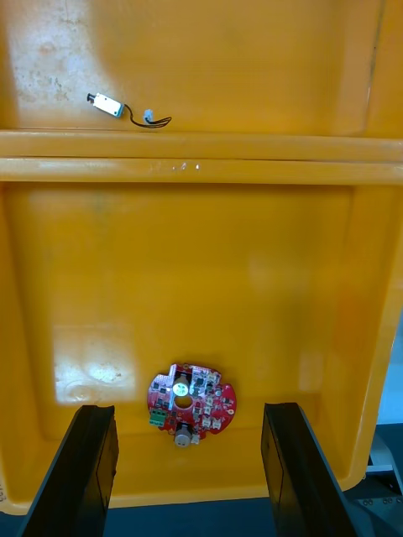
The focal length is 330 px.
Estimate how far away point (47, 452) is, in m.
0.33
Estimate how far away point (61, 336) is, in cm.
31.3
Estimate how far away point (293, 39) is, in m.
0.25
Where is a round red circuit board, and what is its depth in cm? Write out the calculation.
Location: (202, 394)
Edge pixels: (148, 405), (235, 405)
Apparent size = 235 − 148 = 87 px
Physical size ≈ 9.0 cm
Distance from the camera = focal length × physical size / apparent size = 330 × 9.0 / 87 = 34.1 cm
